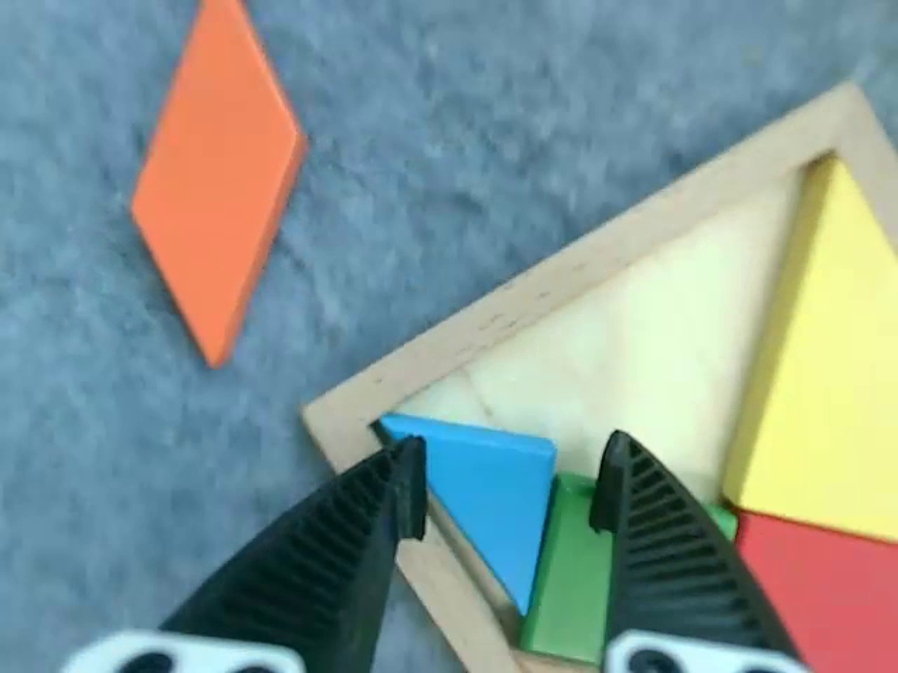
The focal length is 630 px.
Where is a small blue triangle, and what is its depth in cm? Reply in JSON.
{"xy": [487, 476], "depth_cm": 12.2}
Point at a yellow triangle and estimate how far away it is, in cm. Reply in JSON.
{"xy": [811, 459], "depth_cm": 12.0}
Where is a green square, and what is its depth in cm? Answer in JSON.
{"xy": [568, 606], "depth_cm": 12.2}
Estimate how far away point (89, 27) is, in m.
0.124
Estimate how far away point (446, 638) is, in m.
0.127
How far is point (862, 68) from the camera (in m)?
0.126
